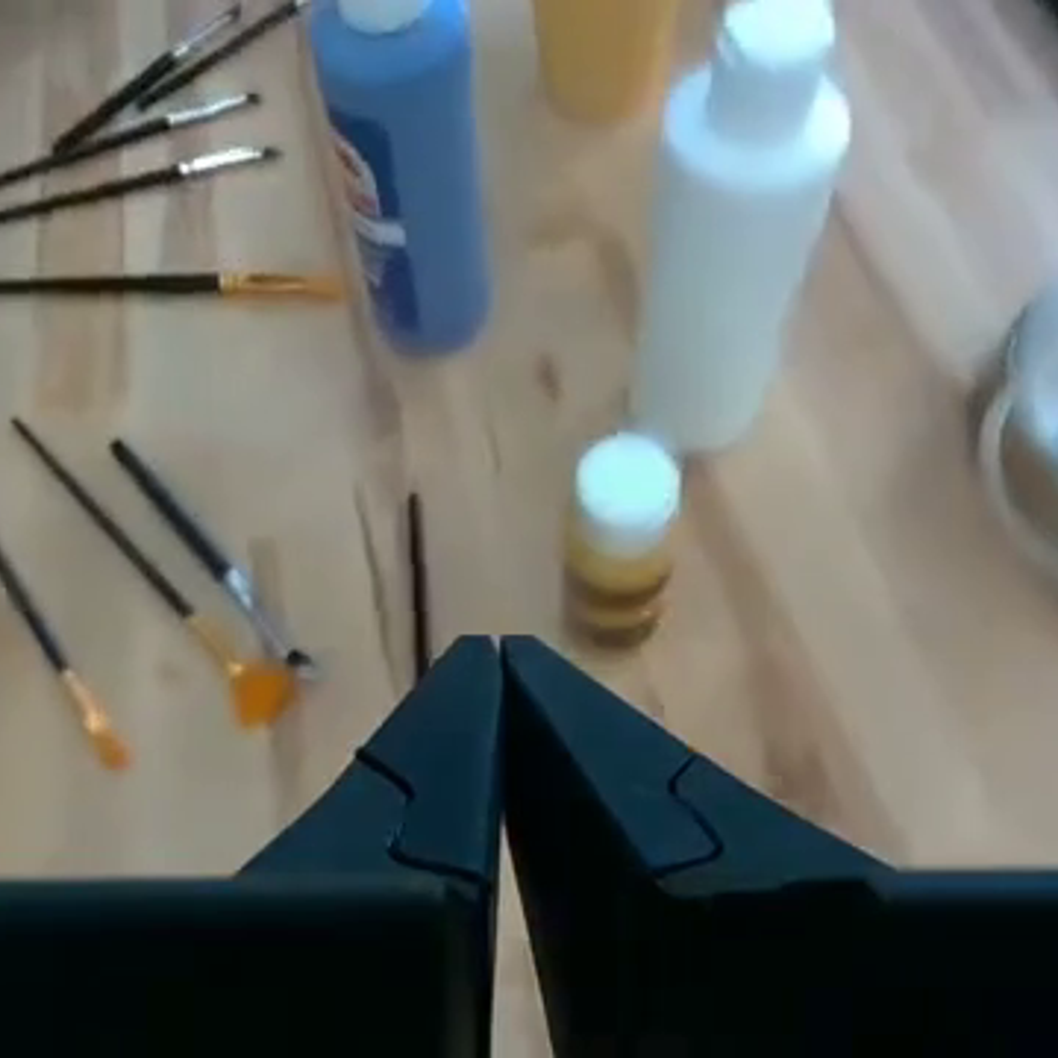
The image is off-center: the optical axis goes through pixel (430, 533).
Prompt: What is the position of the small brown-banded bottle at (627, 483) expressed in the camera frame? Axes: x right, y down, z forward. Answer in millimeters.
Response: 52, -10, 247

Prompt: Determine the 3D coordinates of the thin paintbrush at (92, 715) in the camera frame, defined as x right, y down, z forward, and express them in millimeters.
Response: -118, 69, 340

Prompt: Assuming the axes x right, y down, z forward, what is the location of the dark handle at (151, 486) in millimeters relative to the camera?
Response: -108, -14, 378

